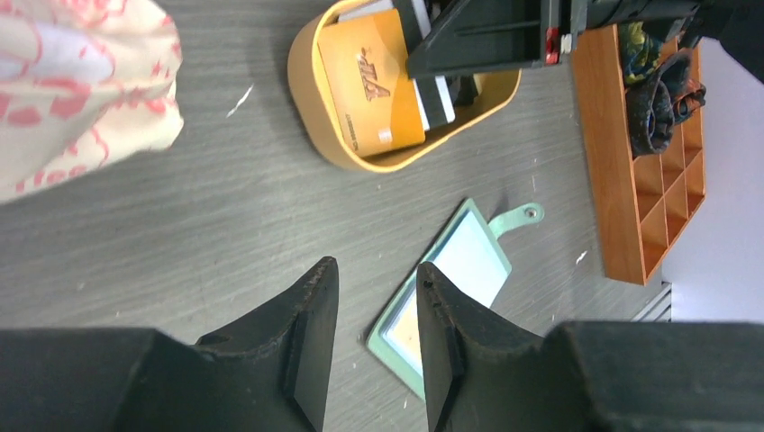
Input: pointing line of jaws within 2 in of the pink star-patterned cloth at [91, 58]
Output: No
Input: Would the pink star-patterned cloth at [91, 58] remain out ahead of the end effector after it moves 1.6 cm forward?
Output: Yes
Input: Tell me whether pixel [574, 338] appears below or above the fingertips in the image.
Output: Below
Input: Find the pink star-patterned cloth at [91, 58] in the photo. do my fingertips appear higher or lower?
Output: Lower
